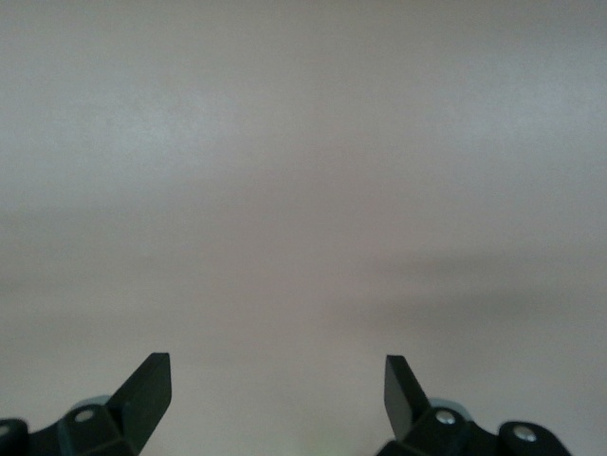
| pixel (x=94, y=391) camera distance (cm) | 62.0 |
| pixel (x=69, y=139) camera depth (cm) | 55.7 |
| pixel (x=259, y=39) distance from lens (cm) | 53.5 |
